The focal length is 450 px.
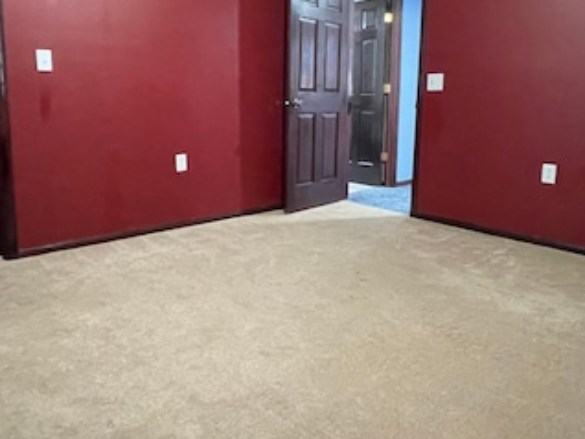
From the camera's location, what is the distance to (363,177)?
5.21 metres

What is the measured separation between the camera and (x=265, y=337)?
1.87 metres

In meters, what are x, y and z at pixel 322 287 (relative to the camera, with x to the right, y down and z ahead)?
(0.14, 0.31, 2.33)

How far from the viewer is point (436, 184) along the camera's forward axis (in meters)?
3.48

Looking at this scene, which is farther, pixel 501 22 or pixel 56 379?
pixel 501 22

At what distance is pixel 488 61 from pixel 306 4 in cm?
143

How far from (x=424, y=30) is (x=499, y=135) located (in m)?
0.97

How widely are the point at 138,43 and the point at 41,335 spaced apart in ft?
6.17

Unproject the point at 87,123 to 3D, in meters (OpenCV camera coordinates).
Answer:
(-1.28, -0.62, 2.69)

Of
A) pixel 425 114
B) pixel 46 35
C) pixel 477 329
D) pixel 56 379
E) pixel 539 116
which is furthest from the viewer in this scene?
pixel 425 114

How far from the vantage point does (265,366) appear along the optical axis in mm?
1682

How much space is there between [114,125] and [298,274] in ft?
4.98

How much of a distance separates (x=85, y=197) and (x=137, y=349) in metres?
1.41

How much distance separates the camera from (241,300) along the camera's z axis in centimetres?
217

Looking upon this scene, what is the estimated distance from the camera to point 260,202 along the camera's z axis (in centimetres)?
374

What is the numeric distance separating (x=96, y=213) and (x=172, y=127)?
2.51 ft

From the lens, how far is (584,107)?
2.71 metres

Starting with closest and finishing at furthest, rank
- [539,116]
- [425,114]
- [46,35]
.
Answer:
[46,35] → [539,116] → [425,114]

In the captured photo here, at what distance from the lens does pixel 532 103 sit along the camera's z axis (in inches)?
114

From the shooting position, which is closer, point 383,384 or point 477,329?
point 383,384

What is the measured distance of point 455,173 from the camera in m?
3.36

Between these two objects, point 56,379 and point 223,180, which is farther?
point 223,180

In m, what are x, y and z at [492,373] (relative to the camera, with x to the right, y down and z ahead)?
(0.68, 0.50, 1.68)
